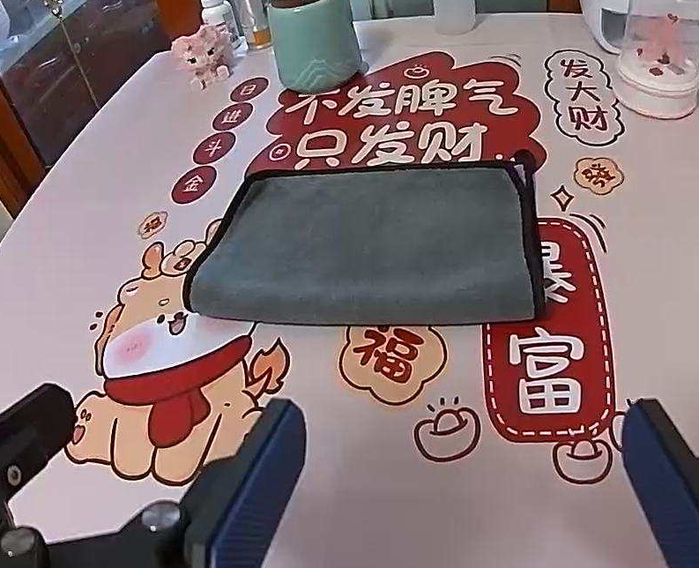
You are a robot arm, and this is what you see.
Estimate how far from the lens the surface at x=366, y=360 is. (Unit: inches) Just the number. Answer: 15.9
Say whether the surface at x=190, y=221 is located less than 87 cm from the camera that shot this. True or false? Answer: true
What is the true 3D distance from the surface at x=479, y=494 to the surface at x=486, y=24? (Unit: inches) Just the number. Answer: 26.6
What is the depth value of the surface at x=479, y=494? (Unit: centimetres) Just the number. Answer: 32.0
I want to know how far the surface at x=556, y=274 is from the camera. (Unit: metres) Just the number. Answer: 0.412
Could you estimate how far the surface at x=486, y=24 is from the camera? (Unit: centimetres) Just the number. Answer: 72.6
